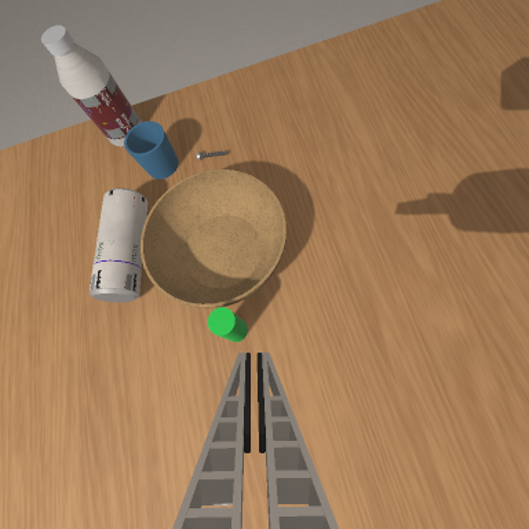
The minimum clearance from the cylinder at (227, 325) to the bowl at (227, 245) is 0.005 m.
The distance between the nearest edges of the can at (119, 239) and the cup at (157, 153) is 0.041 m.
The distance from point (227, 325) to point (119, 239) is 0.172 m.
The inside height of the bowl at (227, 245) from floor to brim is 0.051 m.
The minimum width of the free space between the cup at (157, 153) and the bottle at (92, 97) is 0.044 m.
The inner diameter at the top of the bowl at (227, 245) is 0.157 m.
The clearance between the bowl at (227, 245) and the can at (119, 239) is 0.018 m.
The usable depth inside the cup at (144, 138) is 0.053 m.
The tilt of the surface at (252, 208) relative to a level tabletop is 47 deg.
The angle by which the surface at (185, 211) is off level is 53 deg.
